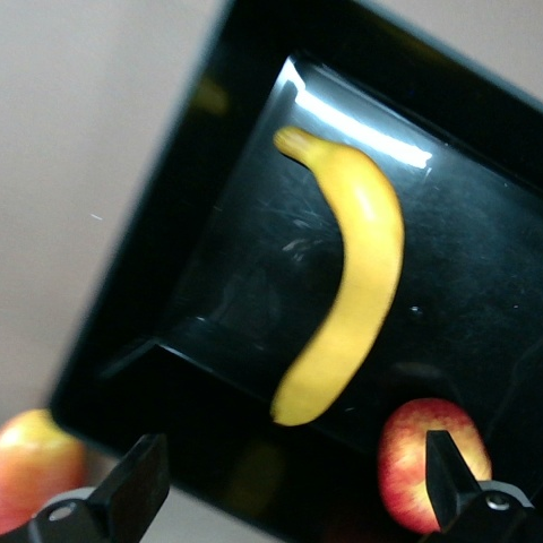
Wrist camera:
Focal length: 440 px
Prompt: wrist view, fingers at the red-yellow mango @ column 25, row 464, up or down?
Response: down

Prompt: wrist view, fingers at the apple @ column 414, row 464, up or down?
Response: down

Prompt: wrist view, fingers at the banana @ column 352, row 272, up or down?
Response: up

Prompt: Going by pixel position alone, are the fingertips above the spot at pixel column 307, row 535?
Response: Yes.

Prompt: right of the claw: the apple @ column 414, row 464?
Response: Yes.

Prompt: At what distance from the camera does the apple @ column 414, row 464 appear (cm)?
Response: 25.5

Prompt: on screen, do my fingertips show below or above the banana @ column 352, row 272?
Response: Below.

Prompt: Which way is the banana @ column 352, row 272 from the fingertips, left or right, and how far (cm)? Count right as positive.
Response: 2.5

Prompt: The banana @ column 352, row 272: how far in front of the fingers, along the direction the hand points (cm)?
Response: 9.7

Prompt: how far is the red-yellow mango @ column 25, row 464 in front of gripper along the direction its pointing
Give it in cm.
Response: 11.7

